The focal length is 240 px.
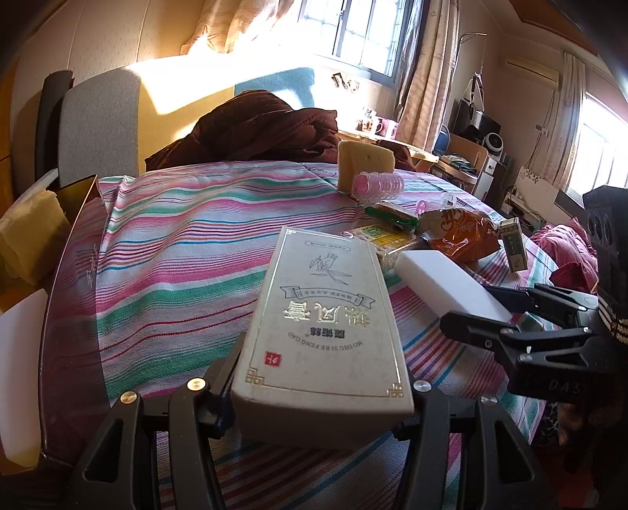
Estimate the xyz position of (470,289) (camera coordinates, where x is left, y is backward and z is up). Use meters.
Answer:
(-0.119, -0.149, -0.011)

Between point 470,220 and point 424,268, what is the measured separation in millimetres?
127

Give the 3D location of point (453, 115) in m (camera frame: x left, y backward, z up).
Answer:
(-1.416, -1.662, 1.557)

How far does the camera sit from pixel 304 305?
0.09m

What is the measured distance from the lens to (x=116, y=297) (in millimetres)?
122

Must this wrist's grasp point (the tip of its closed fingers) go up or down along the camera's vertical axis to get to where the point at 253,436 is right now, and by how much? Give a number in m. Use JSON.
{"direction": "down", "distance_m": 0.029}

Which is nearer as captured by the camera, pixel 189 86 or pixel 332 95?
pixel 189 86

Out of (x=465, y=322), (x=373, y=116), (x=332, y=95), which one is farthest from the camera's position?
(x=373, y=116)

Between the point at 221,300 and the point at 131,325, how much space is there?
0.196ft

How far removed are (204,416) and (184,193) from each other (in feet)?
0.88

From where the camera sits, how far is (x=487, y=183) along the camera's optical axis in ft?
5.69

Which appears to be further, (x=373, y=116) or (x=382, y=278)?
(x=373, y=116)

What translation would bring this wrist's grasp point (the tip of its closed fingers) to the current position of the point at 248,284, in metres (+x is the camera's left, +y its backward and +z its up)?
(0.040, -0.028, 0.028)

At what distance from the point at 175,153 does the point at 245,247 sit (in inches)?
14.78

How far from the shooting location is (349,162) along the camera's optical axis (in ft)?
0.96

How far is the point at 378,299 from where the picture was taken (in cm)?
9.2

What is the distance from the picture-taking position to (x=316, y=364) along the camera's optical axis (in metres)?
0.07

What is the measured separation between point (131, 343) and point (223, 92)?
96.3cm

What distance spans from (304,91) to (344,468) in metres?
1.16

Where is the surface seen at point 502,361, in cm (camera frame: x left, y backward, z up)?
(-10.1, -9.0, -4.6)

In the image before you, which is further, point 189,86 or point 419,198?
point 189,86

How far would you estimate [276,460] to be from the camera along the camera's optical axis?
0.253ft

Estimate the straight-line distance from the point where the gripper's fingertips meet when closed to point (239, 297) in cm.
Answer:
5.1

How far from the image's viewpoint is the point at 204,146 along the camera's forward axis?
395mm

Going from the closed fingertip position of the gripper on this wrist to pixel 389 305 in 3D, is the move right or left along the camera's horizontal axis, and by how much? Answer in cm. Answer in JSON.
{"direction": "right", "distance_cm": 3.2}

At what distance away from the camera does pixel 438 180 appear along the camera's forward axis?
0.63 meters

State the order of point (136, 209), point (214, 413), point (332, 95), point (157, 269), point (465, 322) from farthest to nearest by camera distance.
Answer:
point (332, 95) > point (136, 209) > point (157, 269) > point (465, 322) > point (214, 413)
